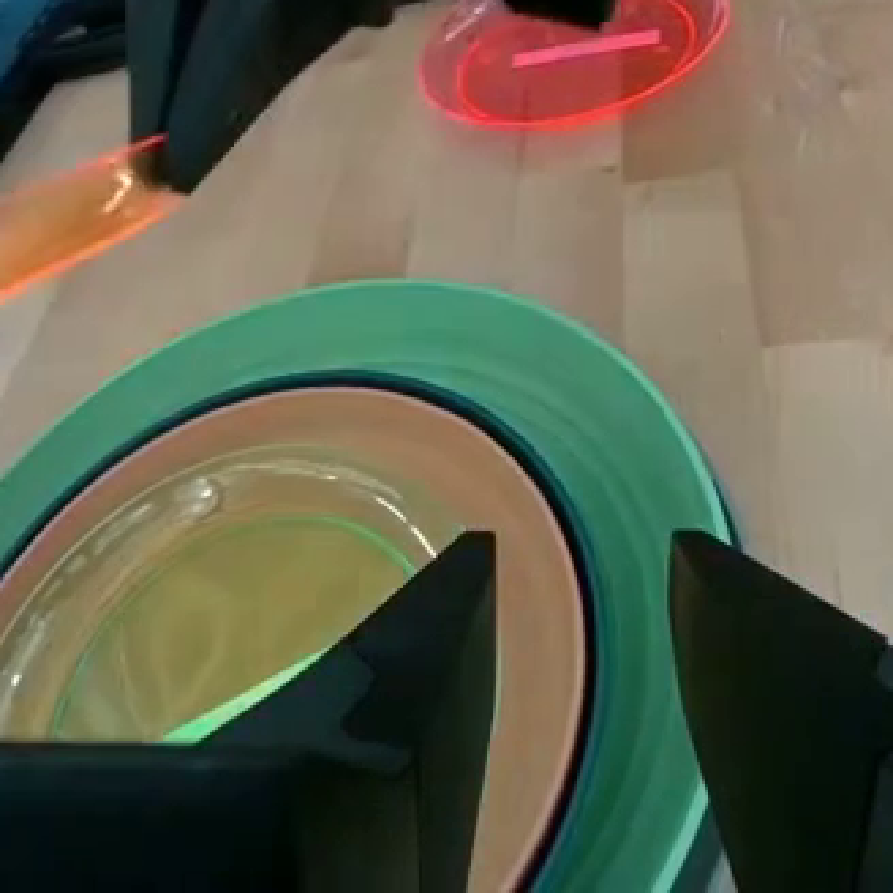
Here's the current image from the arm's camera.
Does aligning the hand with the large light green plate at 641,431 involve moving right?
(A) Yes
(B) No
(A) Yes

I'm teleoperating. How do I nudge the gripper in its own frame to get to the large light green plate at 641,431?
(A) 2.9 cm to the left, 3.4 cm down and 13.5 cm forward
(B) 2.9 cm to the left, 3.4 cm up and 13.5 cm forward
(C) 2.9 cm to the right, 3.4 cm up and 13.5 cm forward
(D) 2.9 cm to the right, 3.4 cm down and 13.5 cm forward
(D) 2.9 cm to the right, 3.4 cm down and 13.5 cm forward

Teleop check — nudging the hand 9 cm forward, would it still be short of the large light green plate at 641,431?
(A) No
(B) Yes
(B) Yes

